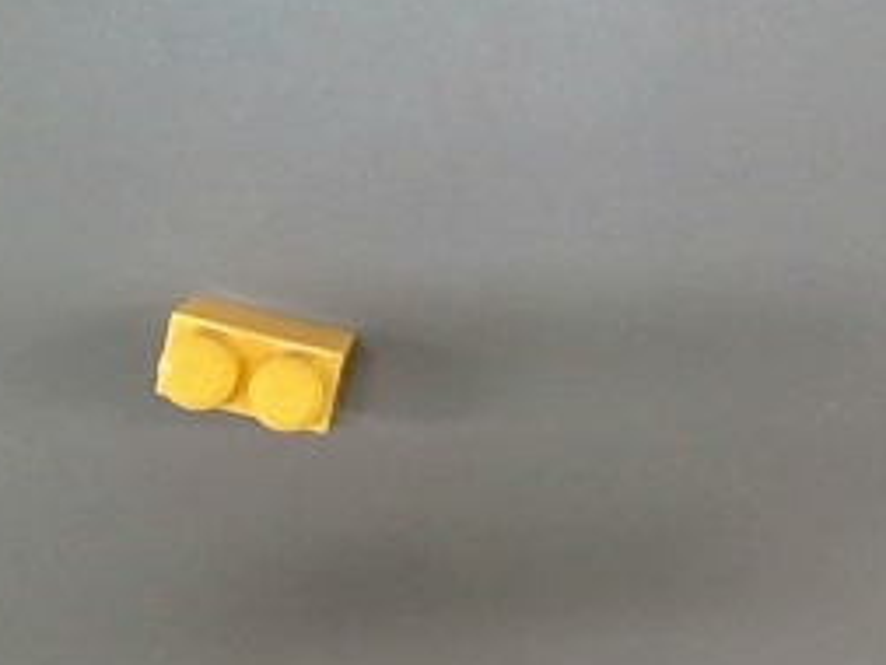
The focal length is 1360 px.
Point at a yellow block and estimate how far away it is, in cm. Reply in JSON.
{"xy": [232, 358], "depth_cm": 47.3}
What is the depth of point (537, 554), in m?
0.55
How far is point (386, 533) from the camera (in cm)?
54.2
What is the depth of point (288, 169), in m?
0.50
